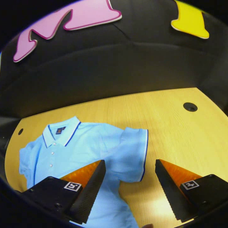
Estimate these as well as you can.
Operator: Please report the distance between the lens and the collar near [61, 134]. Report lengths in centimetres. Digits only.
Robot: 30.6
Operator: Is it the case that the spot at [184, 145] is closer to the camera than the spot at [146, 128]? (yes/no)
Robot: Yes.
Operator: depth from camera for the spot at [207, 129]
Report lengths in centimetres. Digits only.
Robot: 19.2
